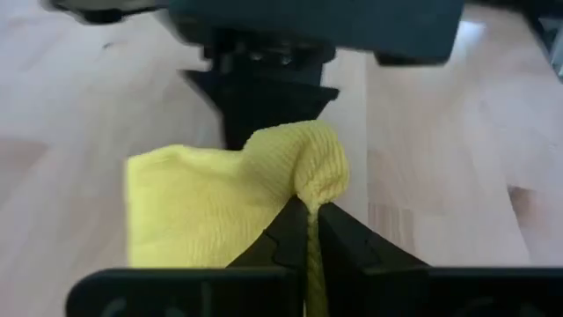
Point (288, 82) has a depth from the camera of 128 mm.
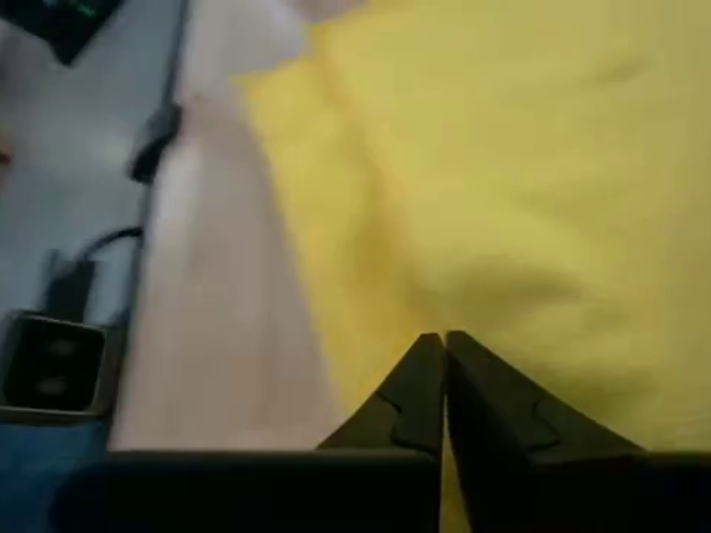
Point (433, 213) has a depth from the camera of 138 mm.
